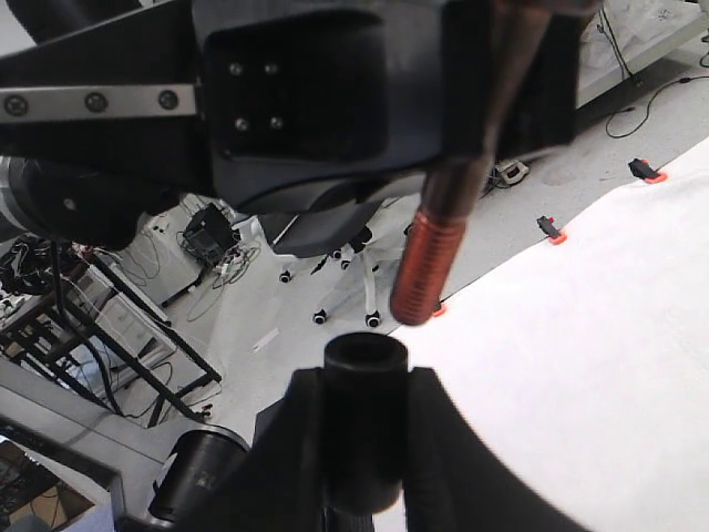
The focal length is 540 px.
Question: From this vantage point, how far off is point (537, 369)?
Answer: around 52 cm

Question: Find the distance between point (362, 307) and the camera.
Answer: around 239 cm

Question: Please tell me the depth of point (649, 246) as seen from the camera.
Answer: around 56 cm

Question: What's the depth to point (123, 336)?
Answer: around 318 cm

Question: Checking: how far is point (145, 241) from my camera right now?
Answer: around 400 cm

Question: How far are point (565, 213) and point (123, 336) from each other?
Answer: around 250 cm

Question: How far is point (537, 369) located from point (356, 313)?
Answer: around 189 cm

